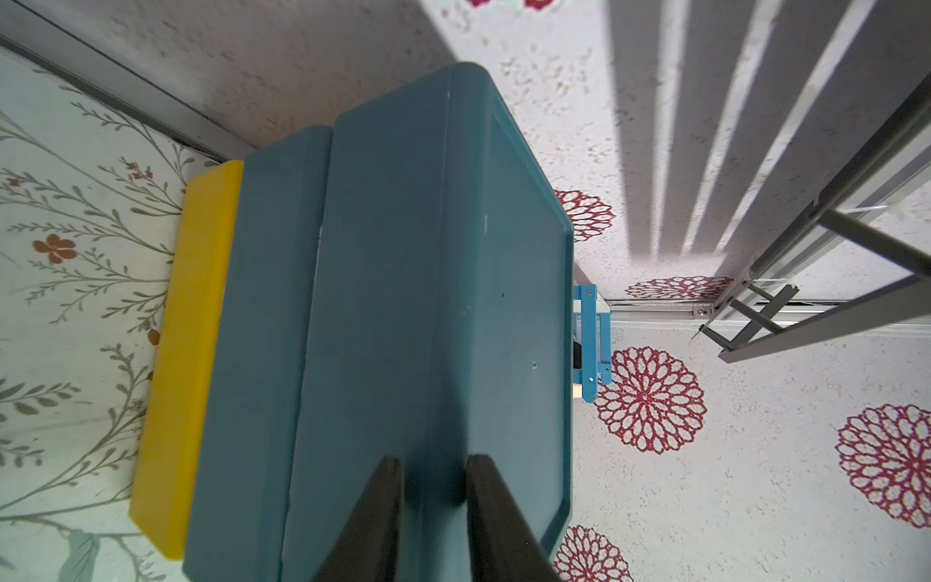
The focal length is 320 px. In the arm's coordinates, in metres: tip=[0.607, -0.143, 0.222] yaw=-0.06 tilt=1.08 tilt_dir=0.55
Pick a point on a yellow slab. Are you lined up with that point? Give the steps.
Yellow slab: pixel (185, 353)
Going straight down, the gripper lands at: (442, 471)
Error right in the picture ≈ -0.008 m
Error up in the picture ≈ 0.023 m
Picture right, in the arm's axes = (cos(yaw), sin(yaw)) = (cos(-0.06), sin(-0.06)) = (0.998, -0.060)
Picture up, in the arm's axes = (-sin(yaw), cos(yaw)) = (0.060, 0.998)
Move = error right · picture right + error up · picture up = -0.008 · (0.998, -0.060) + 0.023 · (0.060, 0.998) = (-0.007, 0.023) m
Goal = tip + move = (0.607, -0.143) + (-0.007, 0.023) = (0.600, -0.120) m
Length of the move = √((-0.007)² + 0.023²) = 0.024 m
Lined up (within 0.02 m)? 0.024 ≥ 0.02, so no
